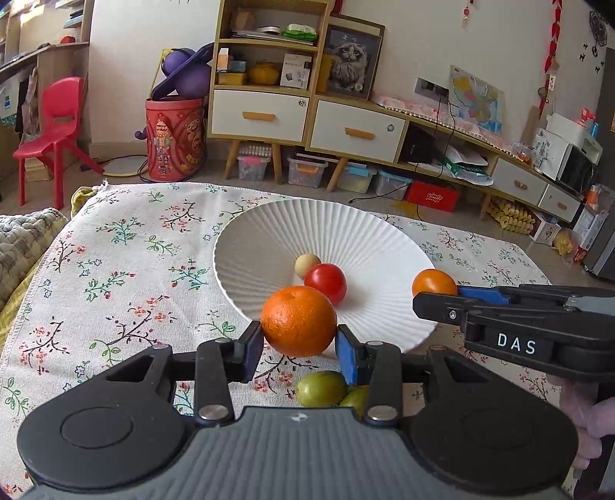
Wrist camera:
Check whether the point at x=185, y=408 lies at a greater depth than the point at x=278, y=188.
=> No
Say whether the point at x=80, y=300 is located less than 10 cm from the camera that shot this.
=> No
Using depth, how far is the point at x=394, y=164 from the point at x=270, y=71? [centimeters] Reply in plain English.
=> That's roughly 63.9 cm.
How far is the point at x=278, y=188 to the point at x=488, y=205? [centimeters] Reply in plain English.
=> 119.7 cm
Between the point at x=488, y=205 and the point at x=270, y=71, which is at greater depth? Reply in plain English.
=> The point at x=488, y=205 is deeper.
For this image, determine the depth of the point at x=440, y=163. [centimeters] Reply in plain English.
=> About 114.9 cm from the camera.
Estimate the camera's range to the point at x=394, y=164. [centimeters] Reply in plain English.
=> 109.9 cm or so.
